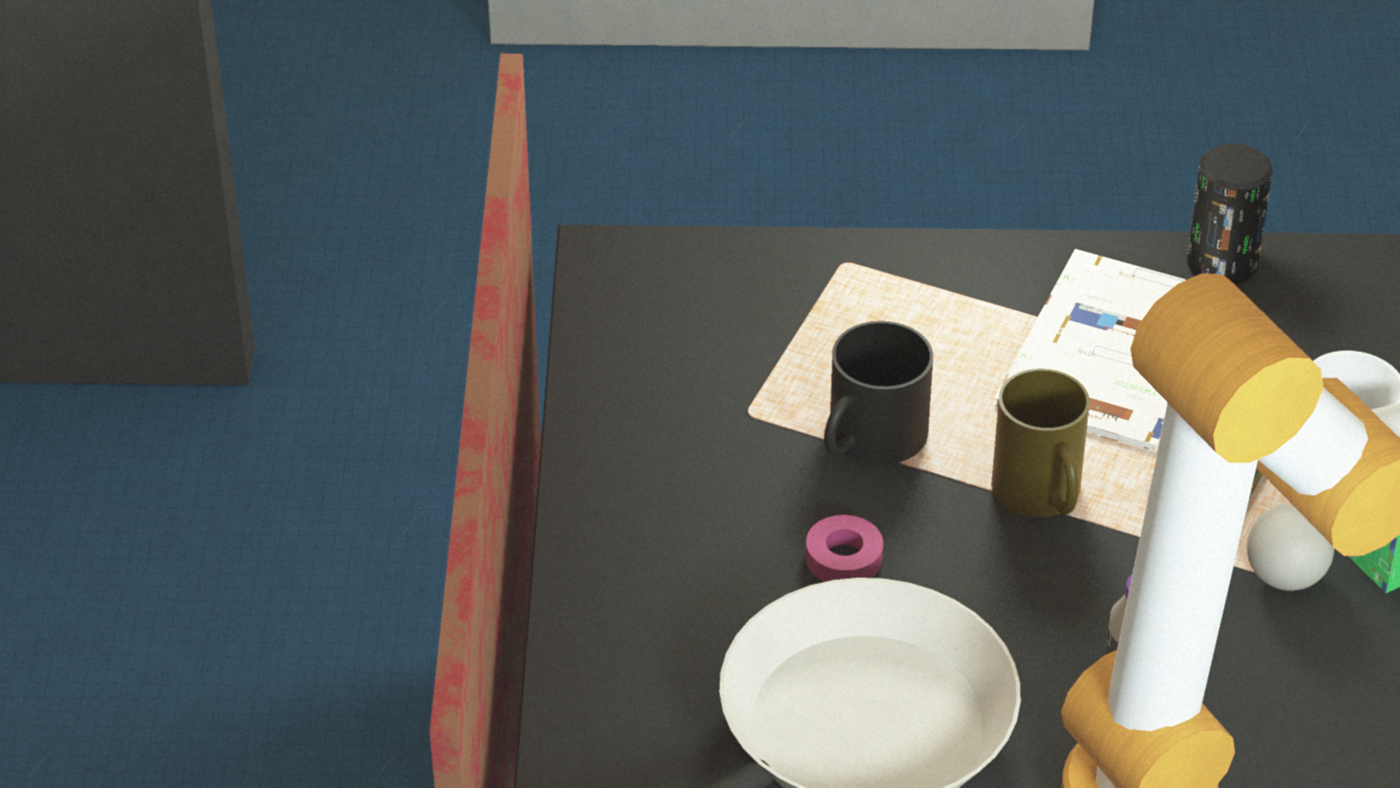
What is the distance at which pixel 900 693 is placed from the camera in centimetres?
264.9

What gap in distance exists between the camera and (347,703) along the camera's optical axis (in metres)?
3.46

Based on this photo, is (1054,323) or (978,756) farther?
(1054,323)

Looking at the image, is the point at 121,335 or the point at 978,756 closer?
the point at 978,756

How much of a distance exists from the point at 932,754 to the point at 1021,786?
75mm

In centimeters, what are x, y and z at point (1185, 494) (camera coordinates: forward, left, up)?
(229.9, -34.3, -7.1)

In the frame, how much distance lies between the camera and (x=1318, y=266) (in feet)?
9.98

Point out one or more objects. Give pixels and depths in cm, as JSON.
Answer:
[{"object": "can", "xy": [1229, 212], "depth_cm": 295.7}]

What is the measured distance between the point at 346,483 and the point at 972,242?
37.30 inches

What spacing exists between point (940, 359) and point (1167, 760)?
1.971ft

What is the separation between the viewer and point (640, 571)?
2.75 m

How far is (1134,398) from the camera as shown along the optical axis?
2.89 metres

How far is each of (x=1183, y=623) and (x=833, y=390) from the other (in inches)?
21.14

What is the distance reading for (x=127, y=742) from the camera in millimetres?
3421

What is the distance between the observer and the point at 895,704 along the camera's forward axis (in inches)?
103.94

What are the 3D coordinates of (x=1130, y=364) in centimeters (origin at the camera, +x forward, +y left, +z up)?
(292.7, -38.7, 2.7)

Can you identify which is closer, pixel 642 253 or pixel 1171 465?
pixel 1171 465

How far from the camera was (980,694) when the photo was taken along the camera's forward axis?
8.669 ft
